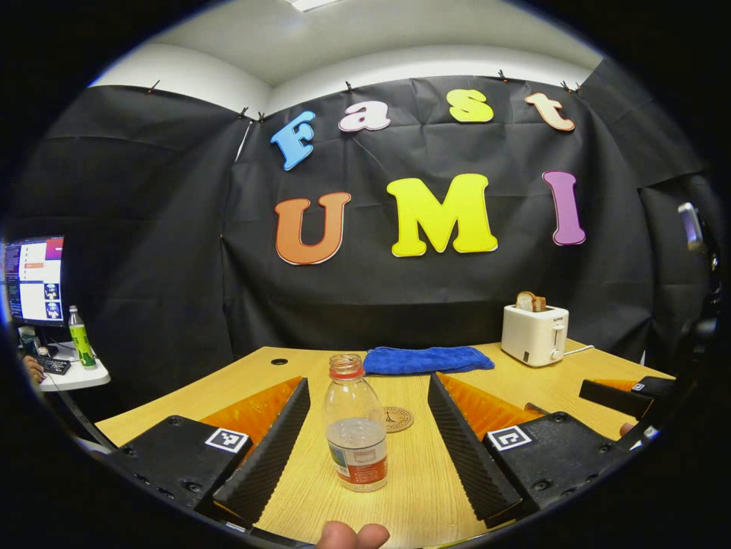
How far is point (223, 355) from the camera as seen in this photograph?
0.788m

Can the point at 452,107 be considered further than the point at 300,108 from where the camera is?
No

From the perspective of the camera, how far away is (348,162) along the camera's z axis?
75.6cm

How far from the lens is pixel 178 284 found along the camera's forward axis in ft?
2.235

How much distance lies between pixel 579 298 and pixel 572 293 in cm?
4.6

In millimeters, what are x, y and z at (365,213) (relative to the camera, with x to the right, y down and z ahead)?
(-2, -212, 719)

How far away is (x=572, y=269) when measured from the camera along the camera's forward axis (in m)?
0.578

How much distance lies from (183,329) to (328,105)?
116.4 centimetres

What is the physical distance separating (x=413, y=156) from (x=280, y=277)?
0.619m

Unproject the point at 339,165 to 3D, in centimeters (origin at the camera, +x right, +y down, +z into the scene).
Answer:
(-9.1, -43.2, 76.8)

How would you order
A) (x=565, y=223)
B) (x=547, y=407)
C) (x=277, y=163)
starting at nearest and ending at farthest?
(x=547, y=407), (x=565, y=223), (x=277, y=163)

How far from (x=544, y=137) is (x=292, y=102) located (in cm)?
114.1

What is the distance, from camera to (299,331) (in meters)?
0.757

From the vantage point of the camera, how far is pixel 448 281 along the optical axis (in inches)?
25.28

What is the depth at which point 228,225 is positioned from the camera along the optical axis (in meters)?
0.842

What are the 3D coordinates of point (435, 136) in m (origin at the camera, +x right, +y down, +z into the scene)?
(0.228, -0.520, 0.664)

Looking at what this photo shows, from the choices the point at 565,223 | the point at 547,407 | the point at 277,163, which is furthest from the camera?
the point at 277,163

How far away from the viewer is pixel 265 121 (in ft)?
2.865

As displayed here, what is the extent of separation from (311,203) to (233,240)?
349 millimetres

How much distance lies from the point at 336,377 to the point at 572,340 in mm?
806

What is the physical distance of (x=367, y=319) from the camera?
0.699 m

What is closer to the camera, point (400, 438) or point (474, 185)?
point (400, 438)
